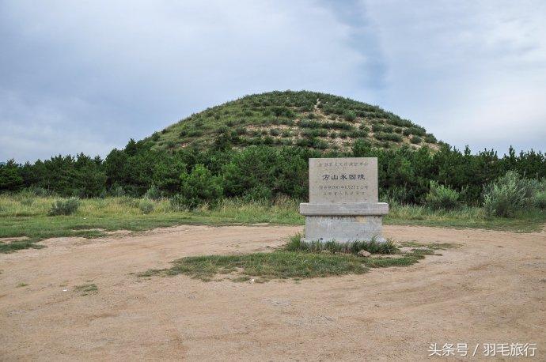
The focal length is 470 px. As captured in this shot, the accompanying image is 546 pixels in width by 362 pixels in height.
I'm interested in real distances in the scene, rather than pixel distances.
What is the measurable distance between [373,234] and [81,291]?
5.43 m

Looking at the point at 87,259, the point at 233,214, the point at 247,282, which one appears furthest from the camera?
the point at 233,214

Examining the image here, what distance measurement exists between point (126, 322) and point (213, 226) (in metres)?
9.03

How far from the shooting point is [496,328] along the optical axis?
495 cm

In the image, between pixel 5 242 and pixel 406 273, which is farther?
pixel 5 242

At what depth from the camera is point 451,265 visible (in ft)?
26.9

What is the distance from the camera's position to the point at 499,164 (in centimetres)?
2019

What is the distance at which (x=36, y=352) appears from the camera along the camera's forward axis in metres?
4.33

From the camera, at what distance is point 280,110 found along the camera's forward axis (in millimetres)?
44906

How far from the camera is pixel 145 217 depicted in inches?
627

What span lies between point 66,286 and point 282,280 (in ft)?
10.2

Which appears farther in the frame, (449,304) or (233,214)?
(233,214)

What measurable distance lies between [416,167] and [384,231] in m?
8.15

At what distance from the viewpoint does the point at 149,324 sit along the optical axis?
16.6ft

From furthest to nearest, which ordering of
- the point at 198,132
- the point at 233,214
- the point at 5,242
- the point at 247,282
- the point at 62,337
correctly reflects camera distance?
the point at 198,132, the point at 233,214, the point at 5,242, the point at 247,282, the point at 62,337

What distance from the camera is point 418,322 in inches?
202

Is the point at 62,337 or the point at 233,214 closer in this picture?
the point at 62,337

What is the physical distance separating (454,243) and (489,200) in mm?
7093

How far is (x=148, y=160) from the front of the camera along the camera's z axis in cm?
2566

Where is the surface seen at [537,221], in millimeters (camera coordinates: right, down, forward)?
(8636, 1330, 15492)

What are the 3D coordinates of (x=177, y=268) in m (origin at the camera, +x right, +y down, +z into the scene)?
(-1.58, 1.45, 7.88)

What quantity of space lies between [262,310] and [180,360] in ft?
5.09

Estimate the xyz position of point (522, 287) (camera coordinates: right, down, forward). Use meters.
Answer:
(3.52, 1.50, 6.70)
